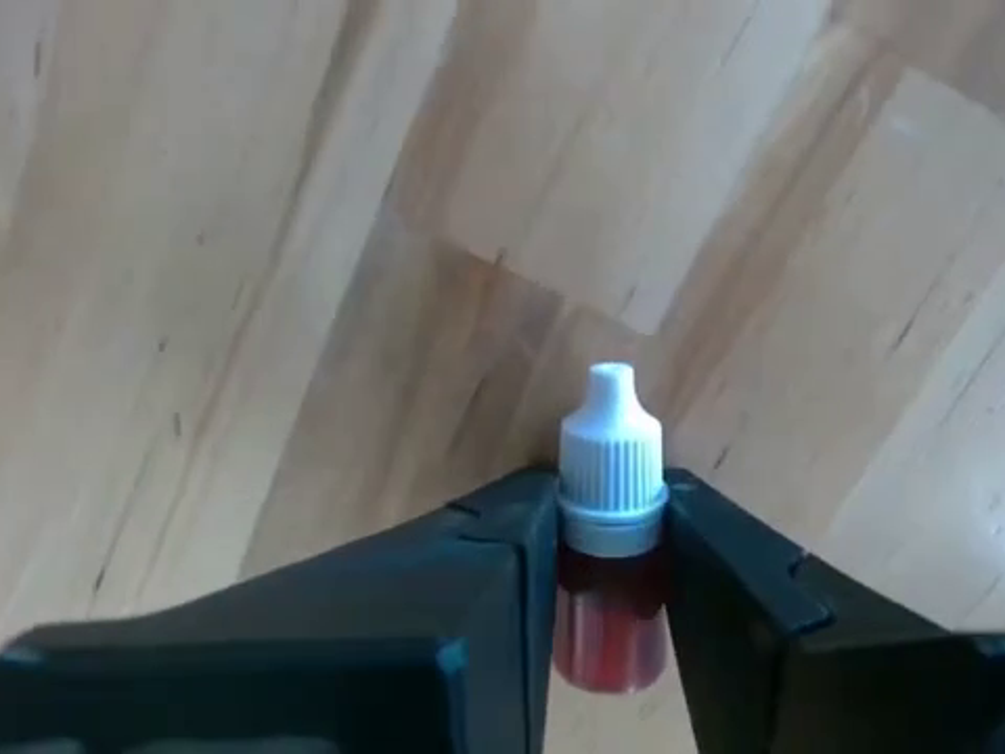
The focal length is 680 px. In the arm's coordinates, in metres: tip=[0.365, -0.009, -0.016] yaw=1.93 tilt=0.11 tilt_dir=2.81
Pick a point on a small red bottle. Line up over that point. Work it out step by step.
Small red bottle: at (612, 549)
Spot straight below the gripper: (614, 491)
Gap right in the image ≈ -0.004 m
Gap up in the image ≈ 0.001 m
Image right, in the arm's axes = (cos(yaw), sin(yaw)) = (cos(1.93), sin(1.93)) = (-0.352, 0.936)
Image up, in the arm's axes = (-sin(yaw), cos(yaw)) = (-0.936, -0.352)
Move = gap right * image right + gap up * image up = -0.004 * (-0.352, 0.936) + 0.001 * (-0.936, -0.352) = (0.000, -0.004) m
Goal = tip + move = (0.365, -0.009) + (0.000, -0.004) = (0.365, -0.013) m
Length of the move = sqrt(0.000^2 + (-0.004)^2) = 0.004 m
Already lined up (within 0.02 m)? 0.004 < 0.02, so yes
